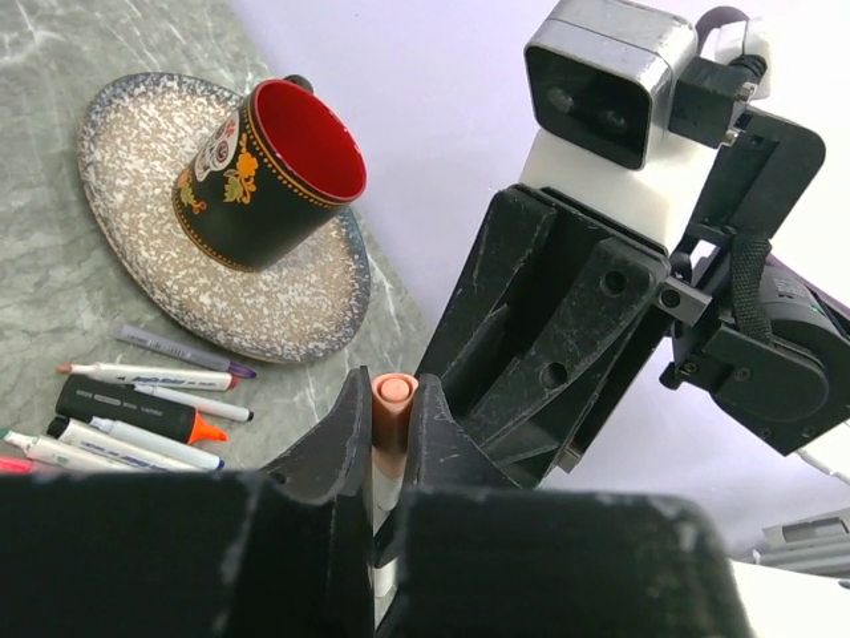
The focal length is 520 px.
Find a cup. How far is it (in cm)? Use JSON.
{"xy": [266, 166], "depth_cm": 34.3}
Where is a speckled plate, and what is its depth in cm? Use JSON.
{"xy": [133, 133], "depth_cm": 39.6}
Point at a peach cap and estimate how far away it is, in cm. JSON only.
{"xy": [395, 395], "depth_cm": 12.3}
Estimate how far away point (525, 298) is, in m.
0.183
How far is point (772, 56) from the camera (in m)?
0.140
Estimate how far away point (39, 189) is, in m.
0.331
